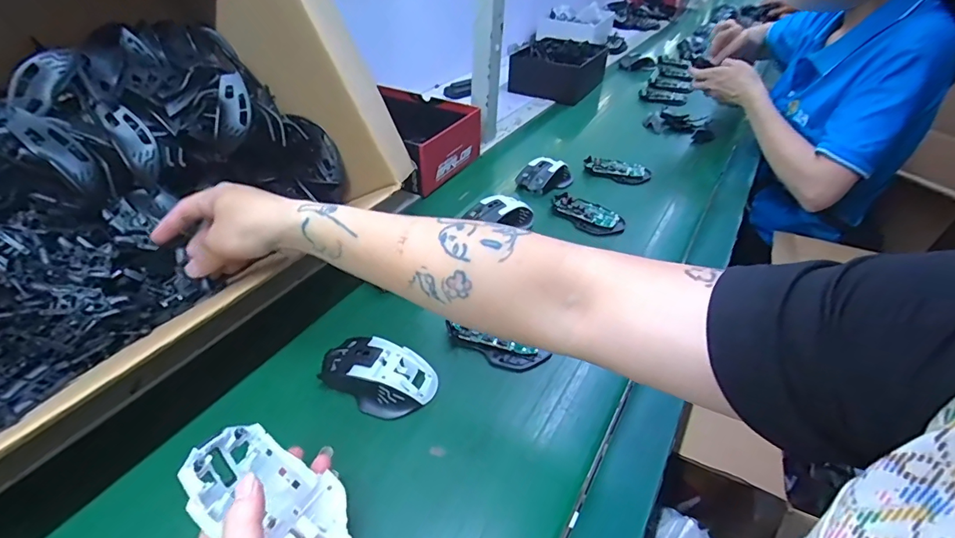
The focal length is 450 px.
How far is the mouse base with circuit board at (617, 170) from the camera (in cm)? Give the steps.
Edge pixels: (583, 165), (650, 178)
Actual size ≈ 12.2 cm
Size in pixels = √((650 − 583)² + (178 − 165)²) = 68 px
Depth = focal length × actual size ÷ size in pixels = 450 × 12.2 ÷ 68 = 80.7 cm
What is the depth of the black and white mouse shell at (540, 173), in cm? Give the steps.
Edge pixels: (515, 183), (568, 168)
Actual size ≈ 9.3 cm
Size in pixels = √((568 − 515)² + (183 − 168)²) = 55 px
Depth = focal length × actual size ÷ size in pixels = 450 × 9.3 ÷ 55 = 76.1 cm
